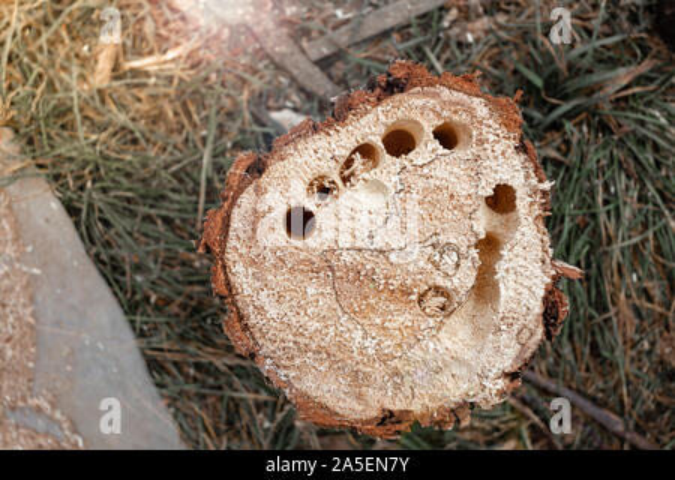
Operator: Say whether the twig at pixel (591, 411) sits closer to the lens than the cut log does. True or false?
Robot: false
Operator: What distance is the surface at (330, 134) from the camera at? Report lengths in mm.
Robot: about 402 millimetres
Operator: Estimate how far from the lens the surface at (627, 60) is. Report lengths in mm.
Robot: about 573 millimetres
Operator: For my depth test, please say which of the surface at (239, 225) and the surface at (54, 15) is the farther object.
Robot: the surface at (54, 15)
Operator: The cut log at pixel (392, 254) is how far from the twig at pixel (591, 411)? Report lengths in mm.
Robot: about 258 millimetres
Operator: How far is the surface at (330, 134) from the surface at (239, 225)? Report lengths in mm.
Robot: about 57 millimetres
